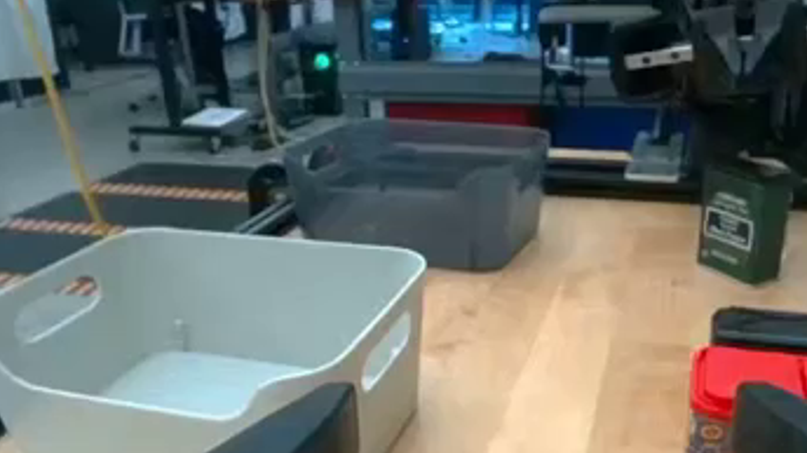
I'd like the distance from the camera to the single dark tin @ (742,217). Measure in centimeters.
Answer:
About 53.5 cm
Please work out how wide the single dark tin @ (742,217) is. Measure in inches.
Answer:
About 2.2 in
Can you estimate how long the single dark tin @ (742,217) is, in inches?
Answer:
About 3.3 in
